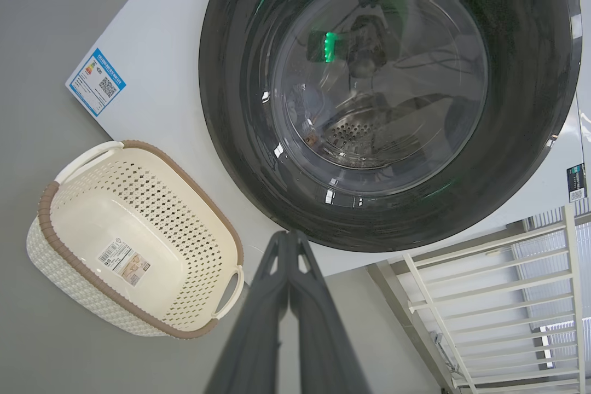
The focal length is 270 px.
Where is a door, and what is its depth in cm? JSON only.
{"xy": [521, 137], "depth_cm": 31.1}
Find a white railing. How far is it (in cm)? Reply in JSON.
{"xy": [493, 284], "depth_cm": 129.0}
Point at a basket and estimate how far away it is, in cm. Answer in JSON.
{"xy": [47, 203], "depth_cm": 27.7}
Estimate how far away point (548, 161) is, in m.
0.345
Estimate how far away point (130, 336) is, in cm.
40.0
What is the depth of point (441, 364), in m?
1.497
